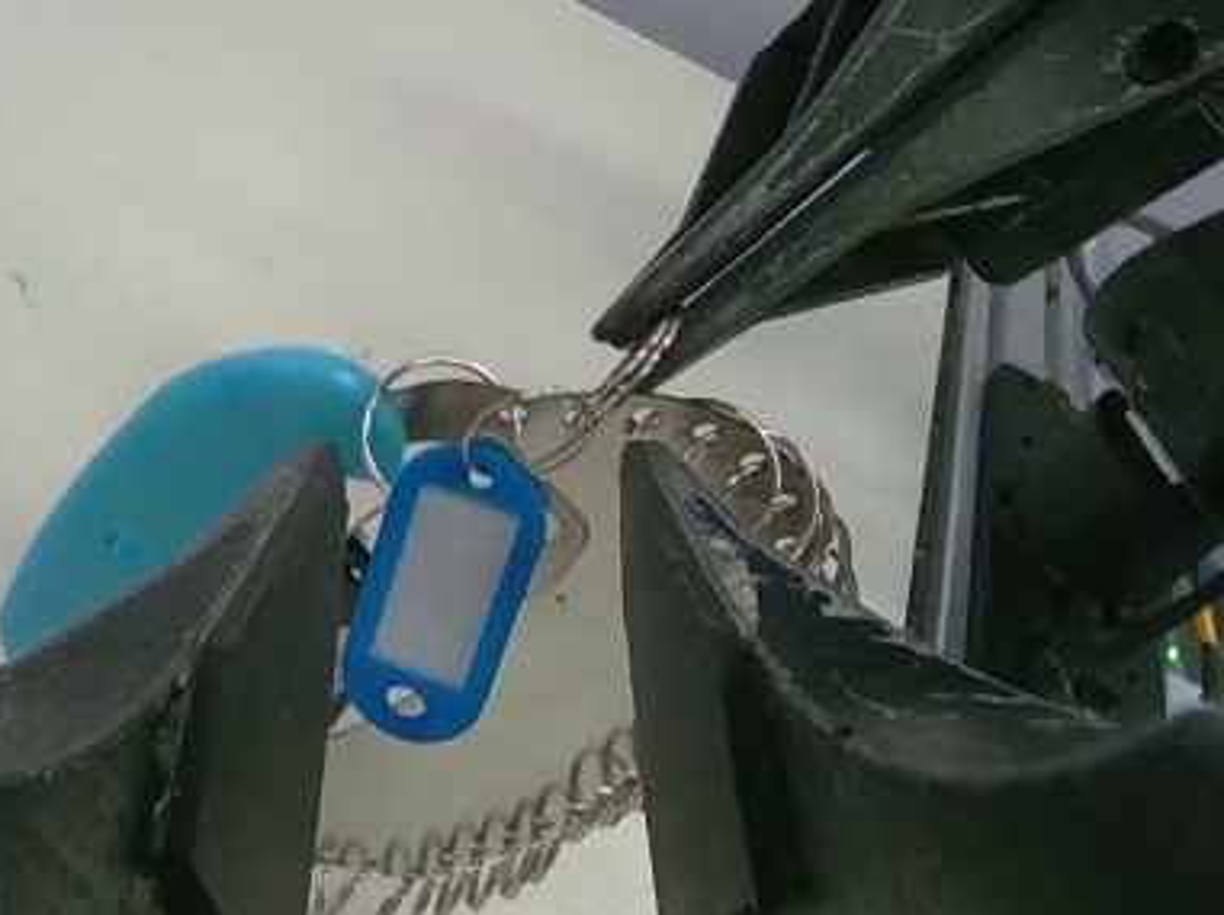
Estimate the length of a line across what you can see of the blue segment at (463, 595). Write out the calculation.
Actual size ≈ 2.2 cm
Opposite edges: (370, 564), (520, 614)
Apparent size = √((520 − 370)² + (614 − 564)²) = 158 px
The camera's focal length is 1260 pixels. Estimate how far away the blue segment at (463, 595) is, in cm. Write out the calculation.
Depth = focal length × actual size ÷ apparent size = 1260 × 2.2 ÷ 158 = 17.5 cm
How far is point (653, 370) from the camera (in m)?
0.173
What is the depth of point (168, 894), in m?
0.068
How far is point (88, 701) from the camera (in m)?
0.077
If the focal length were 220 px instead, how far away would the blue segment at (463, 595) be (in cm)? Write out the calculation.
Depth = focal length × actual size ÷ apparent size = 220 × 2.2 ÷ 158 = 3.1 cm
